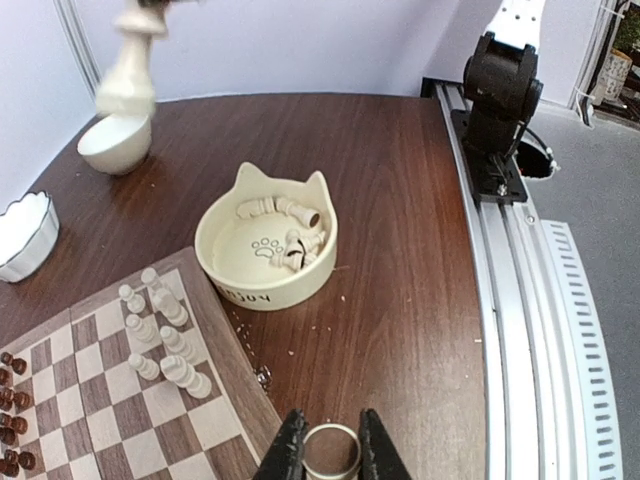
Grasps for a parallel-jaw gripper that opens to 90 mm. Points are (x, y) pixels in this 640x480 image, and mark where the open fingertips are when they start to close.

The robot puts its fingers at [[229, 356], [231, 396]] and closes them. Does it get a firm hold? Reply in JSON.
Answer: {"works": false, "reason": "misses"}

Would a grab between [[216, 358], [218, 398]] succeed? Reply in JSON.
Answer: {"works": false, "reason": "slips"}

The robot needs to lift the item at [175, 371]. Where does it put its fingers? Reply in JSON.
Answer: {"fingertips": [[173, 402], [206, 358]]}

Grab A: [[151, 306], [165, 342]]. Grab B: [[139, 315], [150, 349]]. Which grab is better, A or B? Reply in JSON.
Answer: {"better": "B", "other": "slips"}

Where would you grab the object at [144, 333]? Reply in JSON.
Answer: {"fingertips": [[125, 336], [160, 340]]}

